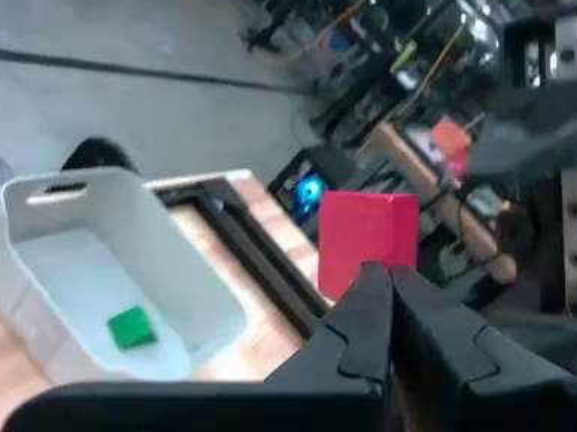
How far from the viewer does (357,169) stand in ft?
7.47

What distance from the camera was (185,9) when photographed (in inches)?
155.32

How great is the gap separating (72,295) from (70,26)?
2611mm

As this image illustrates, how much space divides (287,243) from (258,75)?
3.46m

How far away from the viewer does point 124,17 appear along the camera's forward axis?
10.242 feet

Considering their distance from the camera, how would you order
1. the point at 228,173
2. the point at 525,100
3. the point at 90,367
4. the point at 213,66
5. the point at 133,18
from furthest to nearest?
1. the point at 213,66
2. the point at 133,18
3. the point at 228,173
4. the point at 90,367
5. the point at 525,100

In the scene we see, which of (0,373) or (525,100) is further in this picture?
(0,373)

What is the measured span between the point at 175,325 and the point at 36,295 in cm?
14.0

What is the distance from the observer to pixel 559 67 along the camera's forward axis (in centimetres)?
18.3

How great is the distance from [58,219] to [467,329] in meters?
0.46

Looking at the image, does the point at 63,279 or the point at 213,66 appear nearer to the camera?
the point at 63,279

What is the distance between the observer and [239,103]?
3358 mm

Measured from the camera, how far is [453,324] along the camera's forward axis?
0.238ft

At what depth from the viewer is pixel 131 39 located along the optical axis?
298.0cm

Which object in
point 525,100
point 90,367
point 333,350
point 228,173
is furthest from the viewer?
point 228,173

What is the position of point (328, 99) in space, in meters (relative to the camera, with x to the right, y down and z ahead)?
(0.351, -0.995, 4.070)

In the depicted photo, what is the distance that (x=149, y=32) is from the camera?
321.5 cm

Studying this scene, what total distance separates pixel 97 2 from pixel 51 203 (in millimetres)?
3043

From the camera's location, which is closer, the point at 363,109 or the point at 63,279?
the point at 63,279

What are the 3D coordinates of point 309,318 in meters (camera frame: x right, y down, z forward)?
(0.029, 0.133, 0.634)

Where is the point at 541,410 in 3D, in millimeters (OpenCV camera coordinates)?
(21, 16, 38)

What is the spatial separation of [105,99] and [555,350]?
246.6 centimetres

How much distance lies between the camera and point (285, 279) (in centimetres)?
66.5
